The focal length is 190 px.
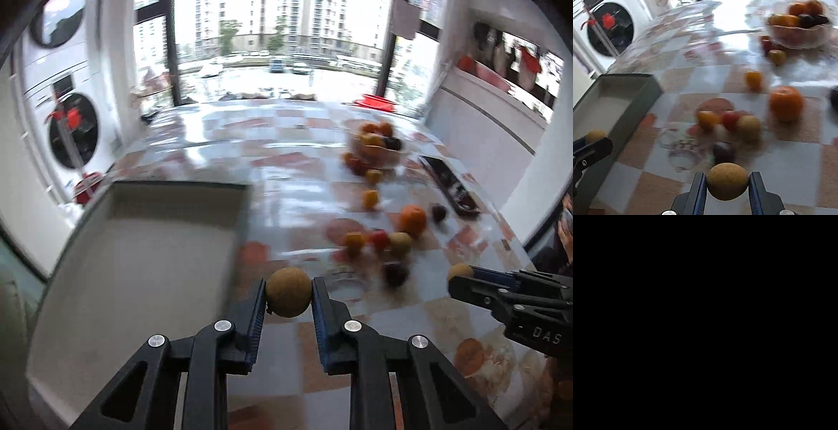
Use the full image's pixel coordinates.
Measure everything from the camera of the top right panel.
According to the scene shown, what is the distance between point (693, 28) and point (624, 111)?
0.291 meters

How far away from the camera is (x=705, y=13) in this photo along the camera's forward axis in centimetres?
50.3

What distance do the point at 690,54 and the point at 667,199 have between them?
0.880 feet

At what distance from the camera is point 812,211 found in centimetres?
12.7

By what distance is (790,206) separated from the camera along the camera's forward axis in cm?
13.8

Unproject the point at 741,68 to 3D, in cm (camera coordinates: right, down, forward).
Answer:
(5.2, -5.9, 28.2)

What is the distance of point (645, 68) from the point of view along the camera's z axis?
1.311ft

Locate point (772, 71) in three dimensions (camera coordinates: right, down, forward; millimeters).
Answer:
(92, -52, 254)

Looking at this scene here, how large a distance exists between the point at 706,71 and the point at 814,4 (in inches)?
8.44

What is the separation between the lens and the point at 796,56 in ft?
0.853

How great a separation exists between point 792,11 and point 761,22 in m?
0.088

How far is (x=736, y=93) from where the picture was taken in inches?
9.84

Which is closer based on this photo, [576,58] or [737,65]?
[737,65]

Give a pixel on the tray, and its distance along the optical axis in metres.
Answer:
(628,91), 0.359 metres

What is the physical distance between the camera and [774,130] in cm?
19.4

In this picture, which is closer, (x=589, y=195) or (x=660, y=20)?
(x=589, y=195)

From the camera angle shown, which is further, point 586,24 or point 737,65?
point 586,24

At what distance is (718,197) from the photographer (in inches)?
4.30
